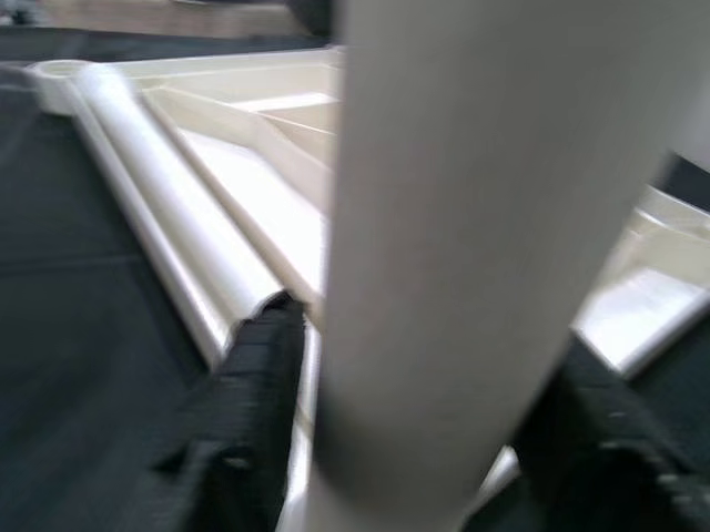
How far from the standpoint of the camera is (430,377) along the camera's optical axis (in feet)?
0.198

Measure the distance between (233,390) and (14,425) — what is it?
0.618ft

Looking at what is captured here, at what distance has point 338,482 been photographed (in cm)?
7.8

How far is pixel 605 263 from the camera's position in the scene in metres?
0.057

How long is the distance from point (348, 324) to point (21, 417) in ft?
0.669

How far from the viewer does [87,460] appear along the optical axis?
0.183m

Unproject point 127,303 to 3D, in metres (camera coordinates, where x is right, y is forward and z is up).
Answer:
(-0.127, 0.247, -0.023)

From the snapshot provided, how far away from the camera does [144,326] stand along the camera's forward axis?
23.6 centimetres

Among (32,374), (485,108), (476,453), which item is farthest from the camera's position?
(32,374)

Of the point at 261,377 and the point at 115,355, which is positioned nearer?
the point at 261,377

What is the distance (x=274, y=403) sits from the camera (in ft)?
0.216

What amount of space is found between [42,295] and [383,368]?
0.258m

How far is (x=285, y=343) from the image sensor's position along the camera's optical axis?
0.077 meters

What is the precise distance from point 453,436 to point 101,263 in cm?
26.6

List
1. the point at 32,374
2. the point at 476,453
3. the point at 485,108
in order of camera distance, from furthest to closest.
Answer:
the point at 32,374 > the point at 476,453 > the point at 485,108

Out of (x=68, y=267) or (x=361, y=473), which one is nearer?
(x=361, y=473)

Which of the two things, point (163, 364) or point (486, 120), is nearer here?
point (486, 120)

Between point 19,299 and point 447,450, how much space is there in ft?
0.875

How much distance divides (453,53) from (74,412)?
0.221 meters

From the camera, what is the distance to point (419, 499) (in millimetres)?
73

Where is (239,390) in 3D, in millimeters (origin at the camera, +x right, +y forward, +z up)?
(-17, 64, -18)

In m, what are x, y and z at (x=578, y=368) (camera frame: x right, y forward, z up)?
(0.033, 0.066, -0.016)

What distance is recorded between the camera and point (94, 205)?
1.029ft
